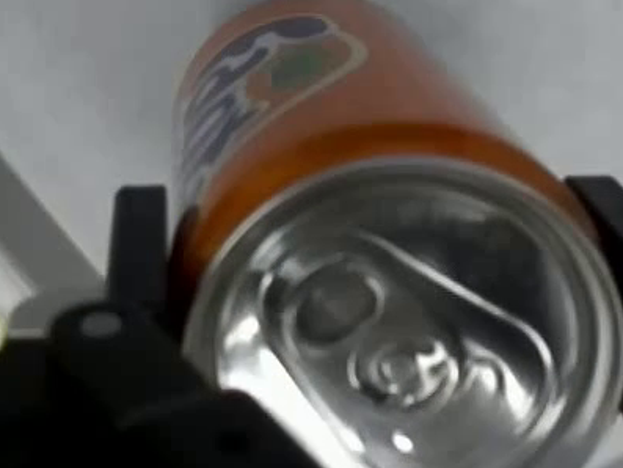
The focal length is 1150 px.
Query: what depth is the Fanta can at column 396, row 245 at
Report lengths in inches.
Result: The camera is 5.6 inches from the Fanta can at column 396, row 245.
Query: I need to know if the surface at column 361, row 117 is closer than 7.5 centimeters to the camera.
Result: no
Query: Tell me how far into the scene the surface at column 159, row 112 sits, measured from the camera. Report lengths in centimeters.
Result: Looks like 25.6 centimeters.
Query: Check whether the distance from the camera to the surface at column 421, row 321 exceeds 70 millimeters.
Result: yes
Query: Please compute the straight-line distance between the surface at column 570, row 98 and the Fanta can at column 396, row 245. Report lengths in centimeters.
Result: Around 13.5 centimeters.
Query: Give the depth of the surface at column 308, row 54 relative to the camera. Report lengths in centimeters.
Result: It's 18.4 centimeters away.
